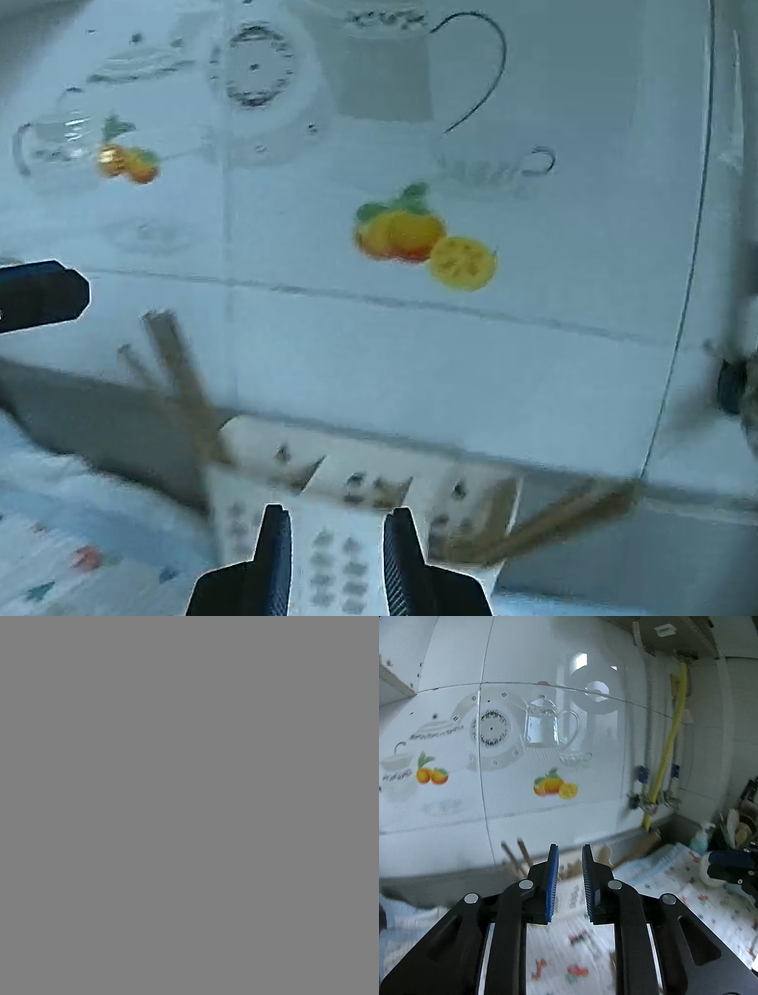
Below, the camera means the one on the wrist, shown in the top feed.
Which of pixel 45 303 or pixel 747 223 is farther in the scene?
pixel 747 223

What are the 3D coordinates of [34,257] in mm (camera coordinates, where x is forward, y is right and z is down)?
(495, -324, -56)

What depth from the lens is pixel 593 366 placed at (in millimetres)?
388

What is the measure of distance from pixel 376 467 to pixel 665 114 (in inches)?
11.72

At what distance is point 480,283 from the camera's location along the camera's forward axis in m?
0.396

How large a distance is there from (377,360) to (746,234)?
0.277 meters

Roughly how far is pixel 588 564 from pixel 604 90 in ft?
1.100

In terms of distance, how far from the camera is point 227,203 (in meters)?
0.428

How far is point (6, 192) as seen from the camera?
48.4 cm

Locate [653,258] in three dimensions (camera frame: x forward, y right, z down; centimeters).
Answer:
(35.8, 17.9, -3.6)

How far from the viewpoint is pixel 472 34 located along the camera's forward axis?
0.351 metres

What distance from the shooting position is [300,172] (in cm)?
40.8

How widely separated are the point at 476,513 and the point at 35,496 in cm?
42.6

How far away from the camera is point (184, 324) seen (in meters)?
0.469

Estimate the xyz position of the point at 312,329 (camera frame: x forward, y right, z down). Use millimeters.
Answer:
(438, -50, 16)

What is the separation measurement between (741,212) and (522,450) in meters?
0.232

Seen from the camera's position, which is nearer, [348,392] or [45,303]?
[45,303]

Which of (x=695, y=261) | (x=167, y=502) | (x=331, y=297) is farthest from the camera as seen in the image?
(x=167, y=502)

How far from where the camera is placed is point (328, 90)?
38.5cm

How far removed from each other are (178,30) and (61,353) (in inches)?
12.84

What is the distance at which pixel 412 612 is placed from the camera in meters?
0.084

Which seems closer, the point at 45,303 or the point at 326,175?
the point at 45,303

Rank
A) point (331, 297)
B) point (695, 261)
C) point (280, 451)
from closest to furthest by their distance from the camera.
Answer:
point (695, 261)
point (280, 451)
point (331, 297)
